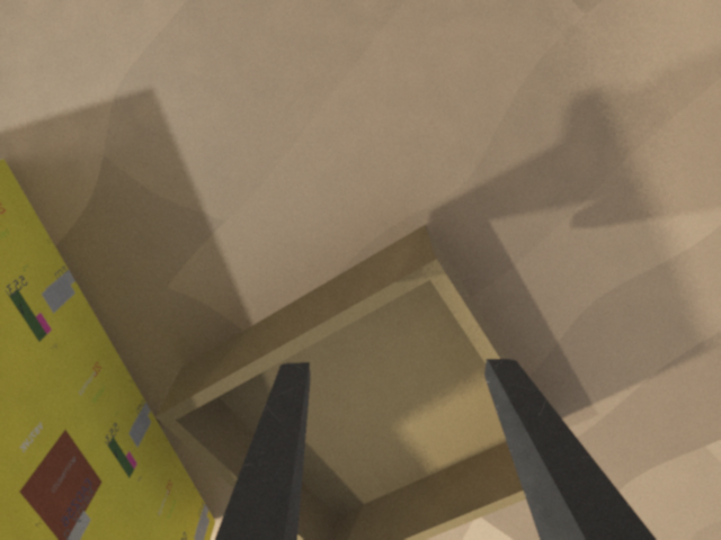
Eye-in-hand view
From where the picture was taken, the tray seen at (368, 399) is about 17 centimeters away.
Comparing pixel (495, 316) and pixel (33, 344), the more distant object is pixel (495, 316).
Pixel (100, 18) appears at a camera distance of 12 centimeters.
In camera coordinates, pixel (132, 464) has a depth of 16 centimeters.
The distance of the tray seen at (368, 399) from pixel (495, 316) is about 5 centimeters.
